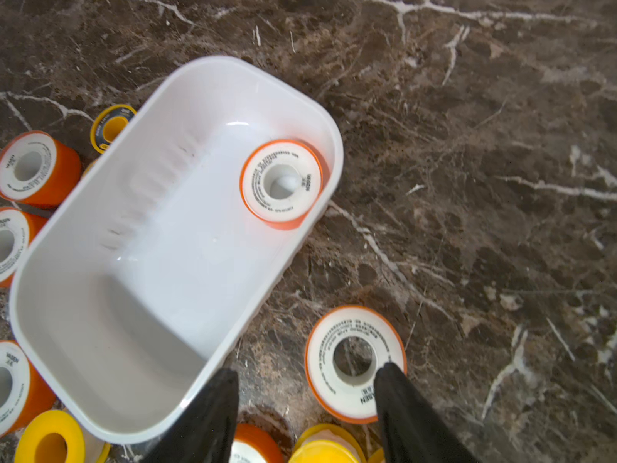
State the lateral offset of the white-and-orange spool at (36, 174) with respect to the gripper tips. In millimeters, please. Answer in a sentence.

The TCP must translate sideways to align with the white-and-orange spool at (36, 174), by 272 millimeters to the left.

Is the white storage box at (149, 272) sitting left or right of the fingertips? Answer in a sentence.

To center on the white storage box at (149, 272), the arm must translate left.

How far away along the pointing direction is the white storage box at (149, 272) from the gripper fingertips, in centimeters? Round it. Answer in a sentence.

Counting only the direction the gripper points, the white storage box at (149, 272) is ahead of the jaw tips by 14 centimeters.

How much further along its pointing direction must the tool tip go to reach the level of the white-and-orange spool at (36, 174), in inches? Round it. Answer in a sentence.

The fingertips would draw even with the white-and-orange spool at (36, 174) after a forward move of 7 inches.

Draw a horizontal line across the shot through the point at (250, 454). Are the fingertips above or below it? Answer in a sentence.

In the shot, the fingertips are above the point at (250, 454).

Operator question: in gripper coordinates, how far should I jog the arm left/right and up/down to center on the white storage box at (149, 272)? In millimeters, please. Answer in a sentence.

The in-plane displacement from the gripper axis to the white storage box at (149, 272) amounts to 148 millimeters to the left and 54 millimeters down.

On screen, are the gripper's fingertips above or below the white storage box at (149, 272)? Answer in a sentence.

The gripper's fingertips appear below the white storage box at (149, 272) in the picture.

